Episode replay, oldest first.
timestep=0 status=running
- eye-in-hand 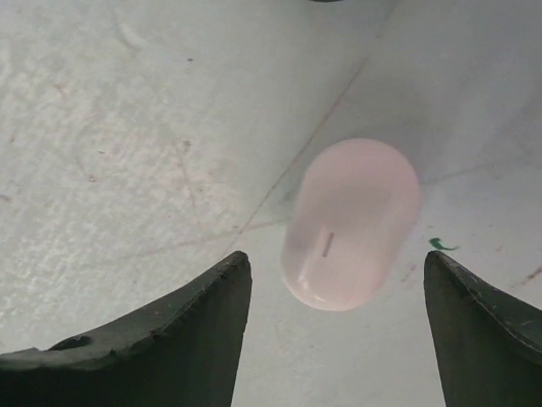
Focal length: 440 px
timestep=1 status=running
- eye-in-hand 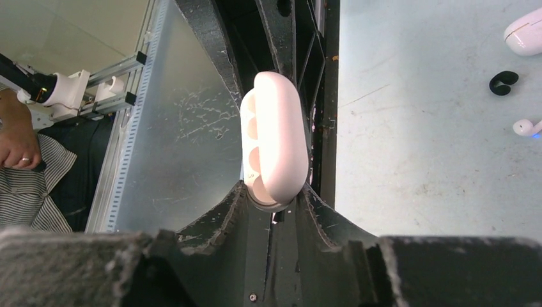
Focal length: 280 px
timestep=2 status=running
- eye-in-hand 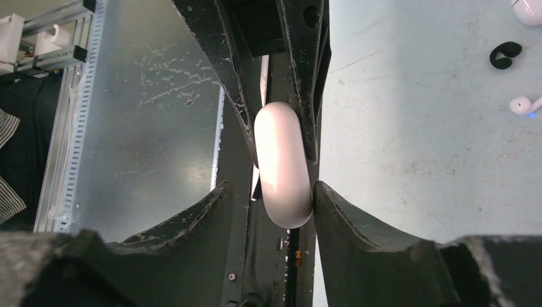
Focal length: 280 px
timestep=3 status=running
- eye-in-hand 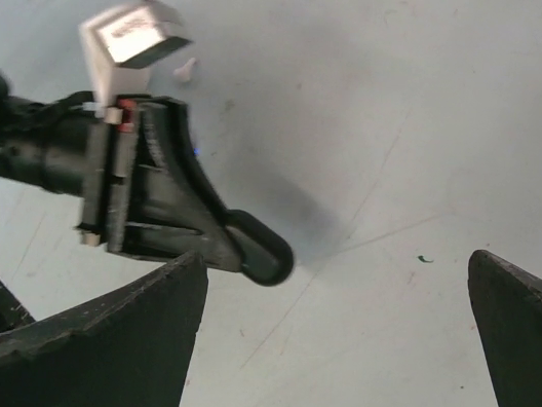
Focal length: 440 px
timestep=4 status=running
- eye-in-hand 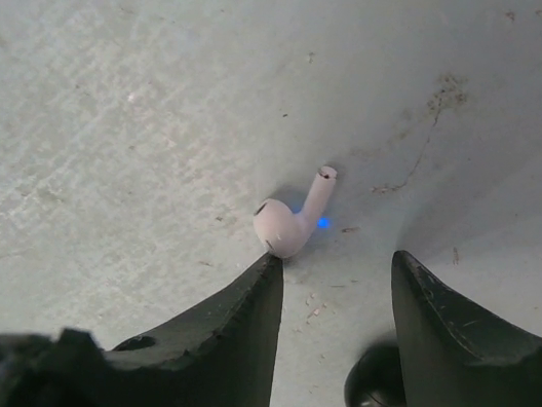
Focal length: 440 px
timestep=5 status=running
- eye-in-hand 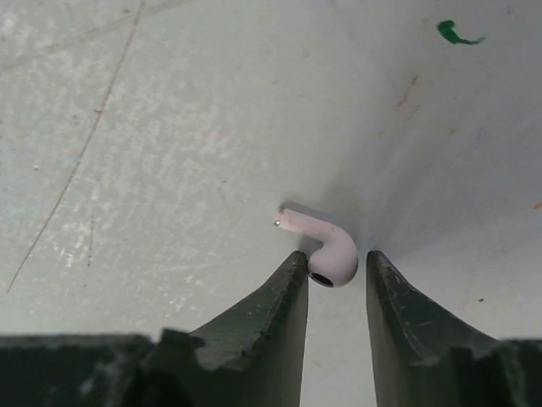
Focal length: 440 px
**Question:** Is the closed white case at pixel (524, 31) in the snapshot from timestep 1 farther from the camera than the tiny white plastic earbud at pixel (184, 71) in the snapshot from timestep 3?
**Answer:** No.

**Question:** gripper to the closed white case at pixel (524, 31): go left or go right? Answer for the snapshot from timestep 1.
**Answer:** right

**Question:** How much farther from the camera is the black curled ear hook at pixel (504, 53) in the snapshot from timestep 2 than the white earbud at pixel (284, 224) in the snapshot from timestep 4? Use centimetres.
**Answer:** 14.0

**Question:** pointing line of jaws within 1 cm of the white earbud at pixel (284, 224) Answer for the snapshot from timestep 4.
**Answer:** No.

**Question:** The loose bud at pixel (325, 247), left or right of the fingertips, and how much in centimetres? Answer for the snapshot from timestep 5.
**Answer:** left: 0.3

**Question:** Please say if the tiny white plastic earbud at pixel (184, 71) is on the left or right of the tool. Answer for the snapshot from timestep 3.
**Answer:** left

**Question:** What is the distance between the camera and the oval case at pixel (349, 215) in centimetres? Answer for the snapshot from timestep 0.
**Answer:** 13.2

